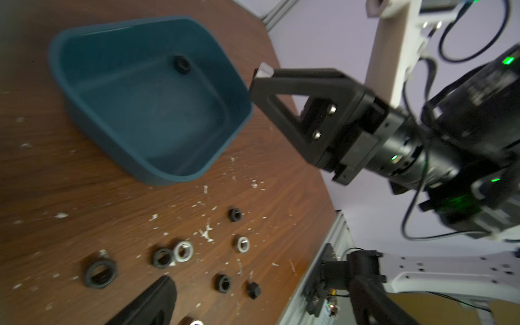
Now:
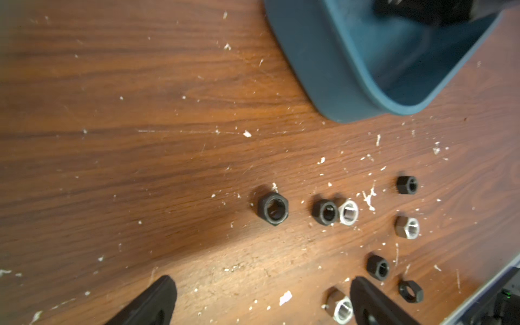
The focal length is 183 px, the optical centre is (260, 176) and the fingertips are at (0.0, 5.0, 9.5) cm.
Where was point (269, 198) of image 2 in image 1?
[92, 266]
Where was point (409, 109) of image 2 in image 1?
[189, 176]
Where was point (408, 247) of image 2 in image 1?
[248, 258]
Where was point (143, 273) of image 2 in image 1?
out of view
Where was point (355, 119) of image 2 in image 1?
[167, 184]
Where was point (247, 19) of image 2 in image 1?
[50, 120]
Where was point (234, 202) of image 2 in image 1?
[51, 283]
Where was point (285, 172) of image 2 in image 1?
[114, 236]
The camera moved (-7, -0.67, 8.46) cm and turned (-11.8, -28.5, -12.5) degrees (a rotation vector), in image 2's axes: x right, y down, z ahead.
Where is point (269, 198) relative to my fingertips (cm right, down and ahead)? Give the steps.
Same point in image 1: (92, 266)
Lens distortion: small
Without the rotation = (92, 266) rotated by (11.8, 28.5, 12.5) degrees = (211, 188)
Shift in x = 211 - 269 = -58 px
Pixels from centre = 211 - 260 = -49 px
Depth = (focal length * move right - pixels from centre * move ahead) / shift = (183 * (-7) - (-49) * 8.46) / (-58) = (-1281 - (-414.54)) / (-58) = -866.46 / (-58) = 14.9 cm
Right of the camera ≈ 0.8 cm
Down from the camera ≈ 1.6 cm
Offset = (right, down, depth) - fingertips = (0.8, 1.6, 14.9) - (0.0, 5.0, 9.5) = (0.8, -3.4, 5.4) cm
Between the fingers? no
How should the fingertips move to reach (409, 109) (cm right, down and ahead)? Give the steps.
Same point in image 1: (189, 176)
Lens distortion: small
Without the rotation = (189, 176) rotated by (11.8, 28.5, 12.5) degrees = (288, 133)
Shift in x = 288 - 409 = -121 px
Pixels from centre = 288 - 260 = 28 px
Depth = (focal length * move right - pixels from centre * move ahead) / shift = (183 * (-7) - 28 * 8.46) / (-121) = (-1281 - 236.88) / (-121) = -1517.88 / (-121) = 12.5 cm
Right of the camera ≈ 10.1 cm
Down from the camera ≈ -4.4 cm
Offset = (right, down, depth) - fingertips = (10.1, -4.4, 12.5) - (0.0, 5.0, 9.5) = (10.1, -9.4, 3.0) cm
Between the fingers? no
